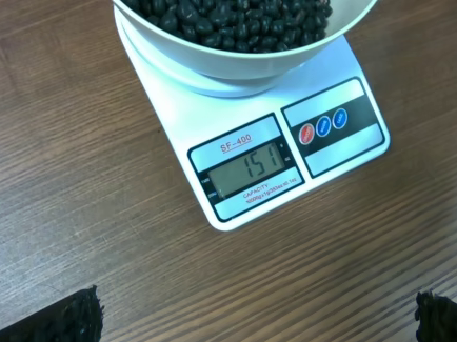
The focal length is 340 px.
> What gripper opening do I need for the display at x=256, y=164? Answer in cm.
2.0 centimeters
